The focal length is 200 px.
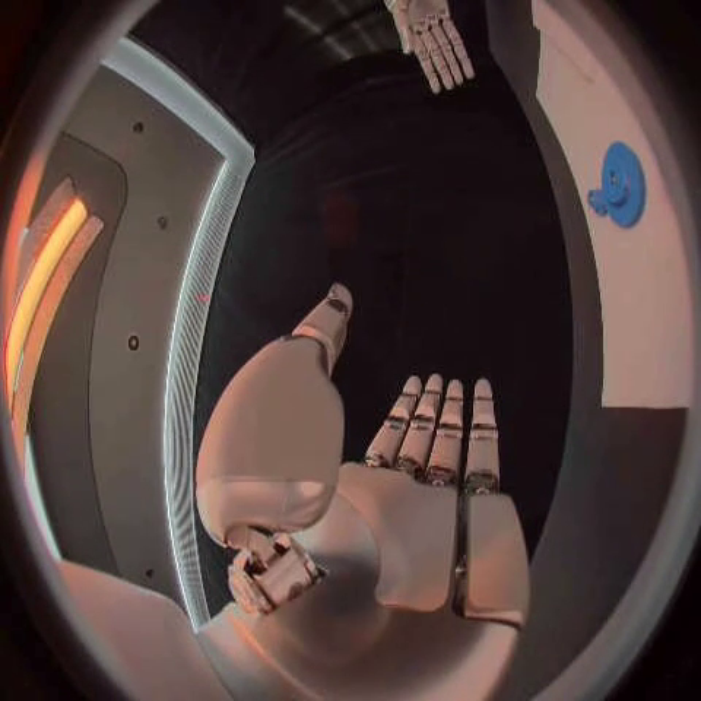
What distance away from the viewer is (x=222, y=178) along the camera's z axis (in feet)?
3.452

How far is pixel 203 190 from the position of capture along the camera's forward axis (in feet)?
3.252

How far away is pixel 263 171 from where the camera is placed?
103.7cm

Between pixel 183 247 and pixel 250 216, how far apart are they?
54.2 centimetres

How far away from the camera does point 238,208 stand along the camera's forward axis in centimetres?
113.6

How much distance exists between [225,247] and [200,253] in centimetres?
18.2

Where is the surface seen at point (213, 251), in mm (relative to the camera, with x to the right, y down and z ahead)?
(-970, -549, 1107)

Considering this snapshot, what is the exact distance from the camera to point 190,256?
1.016m

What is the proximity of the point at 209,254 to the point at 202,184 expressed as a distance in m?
0.450

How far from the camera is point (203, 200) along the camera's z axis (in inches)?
39.58

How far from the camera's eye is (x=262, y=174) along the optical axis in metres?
1.041

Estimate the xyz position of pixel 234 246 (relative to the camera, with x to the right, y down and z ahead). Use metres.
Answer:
(-0.751, -0.527, 1.047)

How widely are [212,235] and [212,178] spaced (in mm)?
373

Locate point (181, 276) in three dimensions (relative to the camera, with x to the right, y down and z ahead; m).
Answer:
(-1.161, -0.400, 1.000)

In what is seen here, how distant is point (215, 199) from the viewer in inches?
41.23

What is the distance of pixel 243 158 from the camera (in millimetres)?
1115
